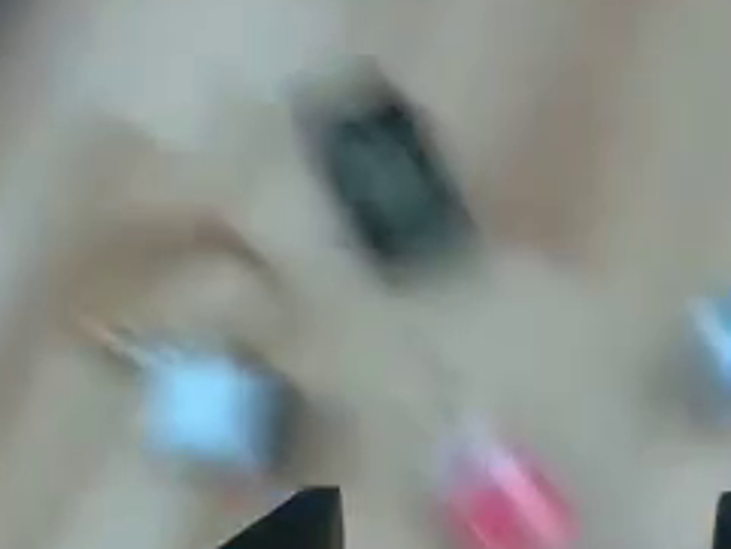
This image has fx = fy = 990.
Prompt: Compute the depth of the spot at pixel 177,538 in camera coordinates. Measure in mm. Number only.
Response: 289

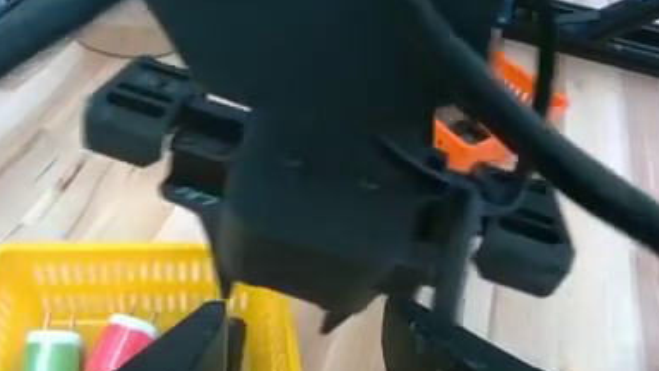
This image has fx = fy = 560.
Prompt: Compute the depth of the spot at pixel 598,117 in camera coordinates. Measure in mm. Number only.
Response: 537

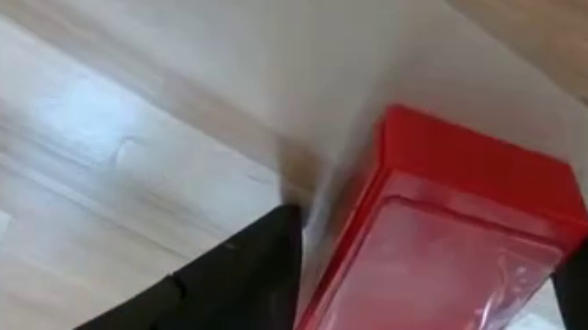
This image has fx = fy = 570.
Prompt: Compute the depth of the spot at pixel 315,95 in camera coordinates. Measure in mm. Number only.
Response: 88

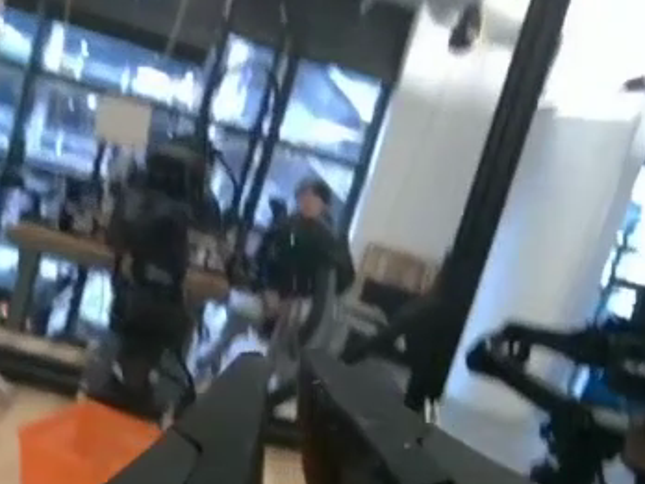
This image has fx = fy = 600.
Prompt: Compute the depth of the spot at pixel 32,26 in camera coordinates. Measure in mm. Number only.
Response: 3917

